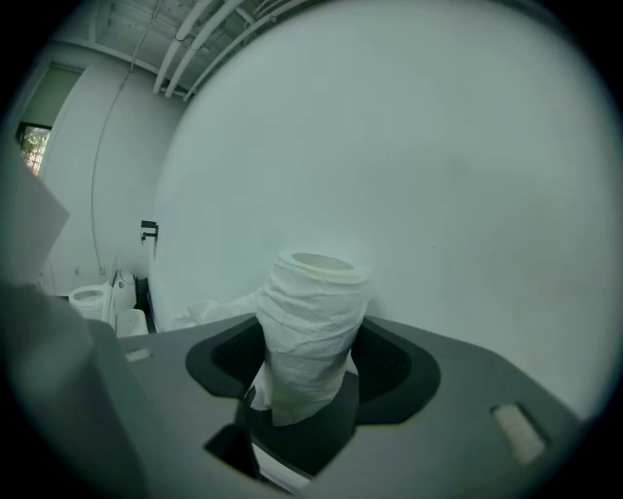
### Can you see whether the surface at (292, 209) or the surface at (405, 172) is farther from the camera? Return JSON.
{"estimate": "surface at (292, 209)"}

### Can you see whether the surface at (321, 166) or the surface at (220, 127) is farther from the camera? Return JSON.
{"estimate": "surface at (220, 127)"}

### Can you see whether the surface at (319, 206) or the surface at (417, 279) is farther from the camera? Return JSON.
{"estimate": "surface at (319, 206)"}

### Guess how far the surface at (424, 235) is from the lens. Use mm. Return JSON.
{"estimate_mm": 119}

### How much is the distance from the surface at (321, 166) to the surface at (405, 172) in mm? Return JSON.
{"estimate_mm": 91}

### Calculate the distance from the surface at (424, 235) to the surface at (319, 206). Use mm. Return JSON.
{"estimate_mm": 110}

